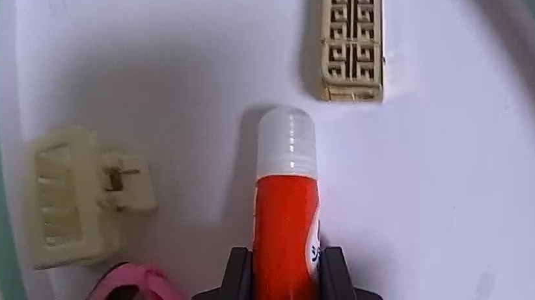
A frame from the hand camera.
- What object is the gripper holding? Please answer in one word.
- Tube
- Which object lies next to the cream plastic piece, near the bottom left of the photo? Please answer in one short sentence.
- A pink object lies next to the cream plastic piece.
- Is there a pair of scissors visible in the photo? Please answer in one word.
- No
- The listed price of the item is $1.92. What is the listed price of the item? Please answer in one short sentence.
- The listed price of the item is $1.92.
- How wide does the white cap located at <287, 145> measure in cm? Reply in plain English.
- Approximately 2 centimetres.
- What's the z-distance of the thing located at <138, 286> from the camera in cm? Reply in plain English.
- Looks like 13 centimetres.
